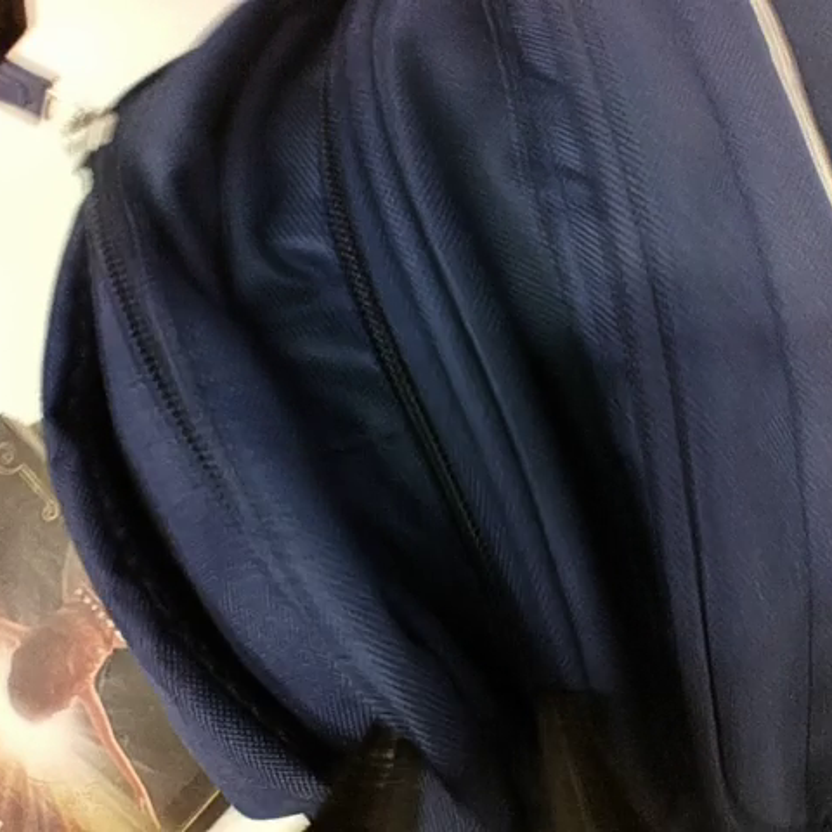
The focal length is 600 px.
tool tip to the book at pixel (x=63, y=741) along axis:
2.2 cm
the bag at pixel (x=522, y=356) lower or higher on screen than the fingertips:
higher
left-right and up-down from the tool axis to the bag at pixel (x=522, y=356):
0.3 cm to the right, then 5.4 cm up
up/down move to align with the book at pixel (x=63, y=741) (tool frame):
7.7 cm down
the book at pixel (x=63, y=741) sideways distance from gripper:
14.8 cm to the left
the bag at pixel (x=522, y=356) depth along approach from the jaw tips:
2.8 cm
